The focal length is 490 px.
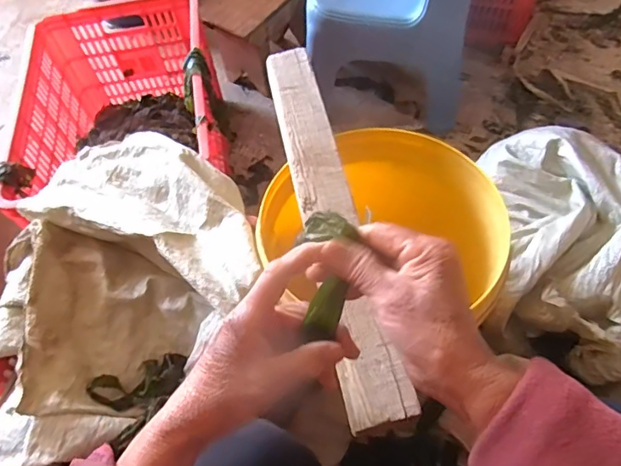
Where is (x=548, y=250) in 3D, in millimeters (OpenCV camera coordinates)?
(367, 27, 759)

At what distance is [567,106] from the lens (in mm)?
1232

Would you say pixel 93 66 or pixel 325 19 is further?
pixel 93 66

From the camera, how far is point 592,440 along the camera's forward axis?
0.861 ft

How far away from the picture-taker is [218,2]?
47.52 inches

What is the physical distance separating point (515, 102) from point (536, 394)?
1.132 metres

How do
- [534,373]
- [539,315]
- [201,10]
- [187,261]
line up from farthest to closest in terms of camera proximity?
[201,10] → [539,315] → [187,261] → [534,373]

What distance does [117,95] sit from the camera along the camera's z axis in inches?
50.65

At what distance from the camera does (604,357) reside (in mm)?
717

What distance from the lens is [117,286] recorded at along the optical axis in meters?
0.701

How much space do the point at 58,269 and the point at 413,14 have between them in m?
0.810

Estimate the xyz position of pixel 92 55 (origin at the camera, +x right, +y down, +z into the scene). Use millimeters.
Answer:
(-529, -429, 1181)

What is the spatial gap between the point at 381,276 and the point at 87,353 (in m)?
0.533

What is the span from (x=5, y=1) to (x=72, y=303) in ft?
5.229

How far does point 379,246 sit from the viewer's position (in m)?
0.327

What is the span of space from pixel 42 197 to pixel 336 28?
2.198 feet

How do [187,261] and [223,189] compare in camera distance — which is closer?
[187,261]

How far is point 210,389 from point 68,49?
43.24 inches

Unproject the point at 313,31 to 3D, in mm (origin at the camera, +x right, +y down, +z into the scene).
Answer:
(5, -438, 1063)

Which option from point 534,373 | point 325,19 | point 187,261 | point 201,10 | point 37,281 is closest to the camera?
point 534,373

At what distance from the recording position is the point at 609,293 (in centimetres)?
72.0

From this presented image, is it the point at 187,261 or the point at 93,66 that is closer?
the point at 187,261

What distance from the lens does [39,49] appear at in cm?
104.4
